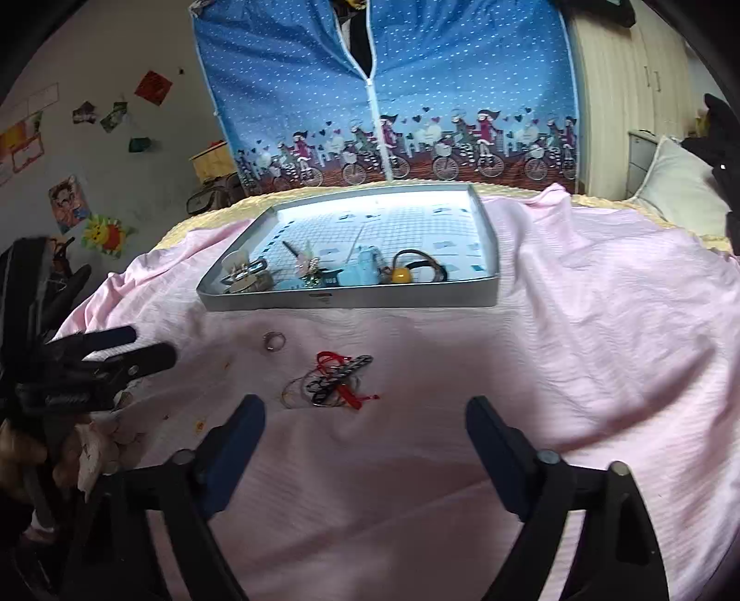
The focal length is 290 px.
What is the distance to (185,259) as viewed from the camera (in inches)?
16.30

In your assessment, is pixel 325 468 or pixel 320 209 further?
pixel 320 209

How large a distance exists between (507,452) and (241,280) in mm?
296

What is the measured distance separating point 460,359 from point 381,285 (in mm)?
94

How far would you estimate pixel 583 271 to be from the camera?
209 millimetres

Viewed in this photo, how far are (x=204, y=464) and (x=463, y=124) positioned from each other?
1.088m

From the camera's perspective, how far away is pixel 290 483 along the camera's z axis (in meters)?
0.141

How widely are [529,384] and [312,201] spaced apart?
0.435m

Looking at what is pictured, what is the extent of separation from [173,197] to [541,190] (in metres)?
2.584

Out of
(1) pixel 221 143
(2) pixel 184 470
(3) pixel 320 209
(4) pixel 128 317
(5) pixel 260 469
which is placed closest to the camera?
(2) pixel 184 470

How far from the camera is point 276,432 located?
165mm

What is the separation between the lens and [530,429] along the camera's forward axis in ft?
0.467

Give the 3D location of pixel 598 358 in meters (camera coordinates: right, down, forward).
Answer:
(0.177, 0.027, 0.161)

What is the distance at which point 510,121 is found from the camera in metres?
0.706

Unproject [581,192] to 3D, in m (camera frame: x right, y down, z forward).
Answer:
(0.890, -0.536, 0.828)

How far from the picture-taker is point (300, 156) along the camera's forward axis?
1.042m

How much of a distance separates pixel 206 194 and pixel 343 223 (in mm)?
1285

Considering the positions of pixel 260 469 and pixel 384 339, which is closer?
pixel 260 469

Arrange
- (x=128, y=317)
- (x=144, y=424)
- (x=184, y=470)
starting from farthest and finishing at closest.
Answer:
(x=128, y=317), (x=144, y=424), (x=184, y=470)

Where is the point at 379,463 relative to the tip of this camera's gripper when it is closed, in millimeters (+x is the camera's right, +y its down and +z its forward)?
(7, 45, 20)

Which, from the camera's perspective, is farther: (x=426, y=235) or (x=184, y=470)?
(x=426, y=235)

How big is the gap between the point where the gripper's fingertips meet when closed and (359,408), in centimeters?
5.6

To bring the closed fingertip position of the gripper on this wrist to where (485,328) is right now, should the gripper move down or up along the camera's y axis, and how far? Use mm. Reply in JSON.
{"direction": "up", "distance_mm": 31}

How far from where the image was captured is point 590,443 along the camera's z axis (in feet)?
0.393

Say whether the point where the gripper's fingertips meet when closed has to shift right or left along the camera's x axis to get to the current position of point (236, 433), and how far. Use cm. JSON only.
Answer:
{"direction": "left", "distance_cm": 4.4}

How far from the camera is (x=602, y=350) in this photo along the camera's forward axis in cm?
16.4

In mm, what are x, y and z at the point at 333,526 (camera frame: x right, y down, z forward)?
(-17, 107, 121)
